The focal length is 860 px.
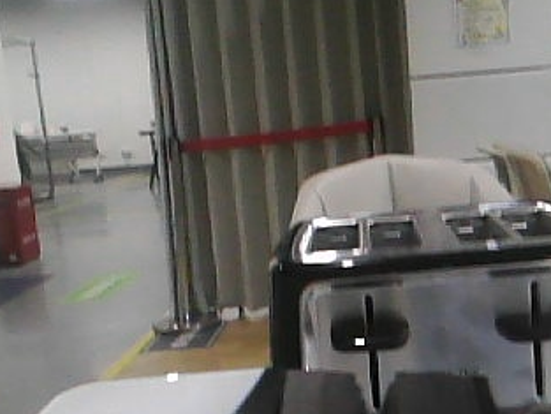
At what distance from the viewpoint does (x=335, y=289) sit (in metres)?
0.588

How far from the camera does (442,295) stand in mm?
582

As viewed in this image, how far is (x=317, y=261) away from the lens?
0.600 metres

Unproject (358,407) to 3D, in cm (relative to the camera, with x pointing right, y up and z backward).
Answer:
(1.0, -2.6, -10.9)

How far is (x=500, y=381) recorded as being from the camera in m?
0.590

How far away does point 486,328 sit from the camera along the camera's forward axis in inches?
23.00

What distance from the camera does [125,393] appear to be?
36.05 inches

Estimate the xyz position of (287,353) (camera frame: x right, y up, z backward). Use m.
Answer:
(0.009, -0.102, -0.600)

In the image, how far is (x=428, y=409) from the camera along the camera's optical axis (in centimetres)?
10.5

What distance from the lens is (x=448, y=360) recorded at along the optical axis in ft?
1.940

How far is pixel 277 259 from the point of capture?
624 millimetres
